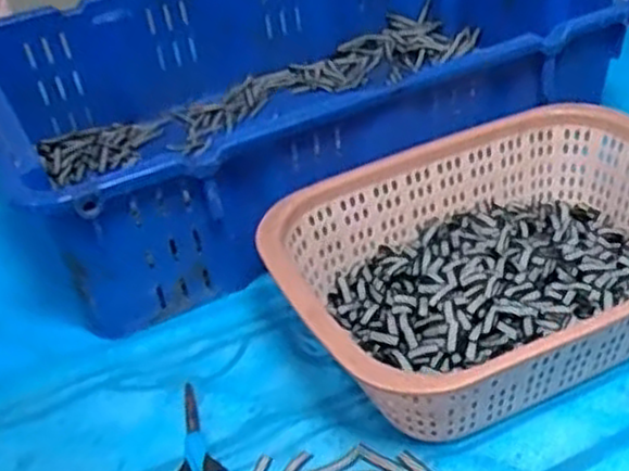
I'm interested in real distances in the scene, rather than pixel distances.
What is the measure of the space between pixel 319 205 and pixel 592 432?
0.303m

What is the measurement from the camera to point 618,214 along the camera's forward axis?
0.788 meters

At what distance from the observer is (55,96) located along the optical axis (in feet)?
3.632

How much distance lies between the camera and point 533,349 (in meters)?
0.542

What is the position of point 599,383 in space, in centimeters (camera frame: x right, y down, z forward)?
(23.0, 11.9, 64.3)

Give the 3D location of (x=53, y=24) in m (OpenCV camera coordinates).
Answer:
(-0.324, -0.264, 1.098)

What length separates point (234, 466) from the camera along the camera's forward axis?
0.636m

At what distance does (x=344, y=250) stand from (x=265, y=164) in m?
0.107

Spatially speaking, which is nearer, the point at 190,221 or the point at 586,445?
the point at 586,445

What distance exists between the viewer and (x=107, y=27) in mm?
1102

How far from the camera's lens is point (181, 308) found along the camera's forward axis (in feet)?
2.609

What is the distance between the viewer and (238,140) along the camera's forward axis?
71.5 centimetres

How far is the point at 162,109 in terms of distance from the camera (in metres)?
1.144

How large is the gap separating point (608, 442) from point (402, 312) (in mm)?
191

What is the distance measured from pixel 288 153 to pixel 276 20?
46.3cm

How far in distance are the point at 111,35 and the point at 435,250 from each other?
585 millimetres

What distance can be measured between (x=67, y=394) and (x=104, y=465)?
0.103 m

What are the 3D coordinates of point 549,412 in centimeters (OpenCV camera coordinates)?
(18.3, 13.9, 62.5)

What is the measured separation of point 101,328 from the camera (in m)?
0.780
